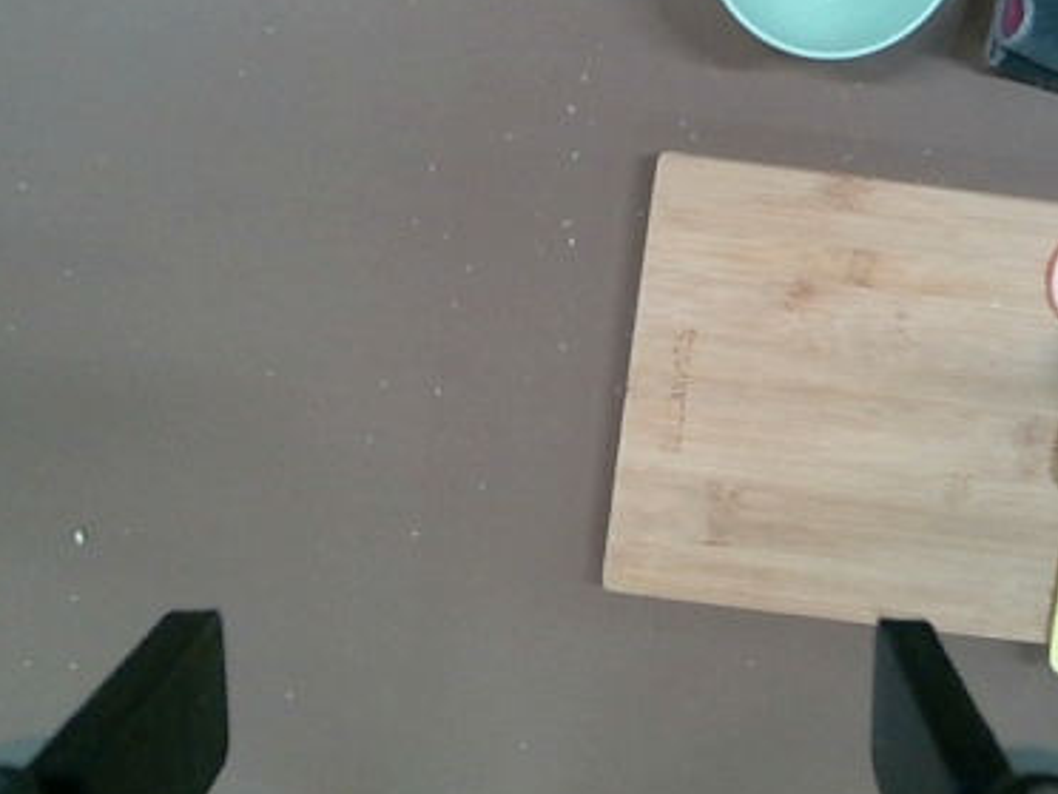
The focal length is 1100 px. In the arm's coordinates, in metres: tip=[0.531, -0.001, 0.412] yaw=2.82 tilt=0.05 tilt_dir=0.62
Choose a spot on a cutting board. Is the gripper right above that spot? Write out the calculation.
Cutting board: pixel (937, 394)
Going straight down, the gripper lands at: (625, 237)
Offset right in the image ≈ 0.161 m
Offset up in the image ≈ -0.081 m
Image right, in the arm's axes = (cos(yaw), sin(yaw)) = (cos(2.82), sin(2.82)) = (-0.949, 0.316)
Image up, in the arm's axes = (-sin(yaw), cos(yaw)) = (-0.316, -0.949)
Move = offset right × image right + offset up × image up = 0.161 × (-0.949, 0.316) + (-0.081) × (-0.316, -0.949) = (-0.127, 0.128) m
Goal = tip + move = (0.531, -0.001) + (-0.127, 0.128) = (0.404, 0.127) m
Length of the move = √((-0.127)² + 0.128²) = 0.180 m
Lined up (within 0.02 m)? 0.180 ≥ 0.02, so no
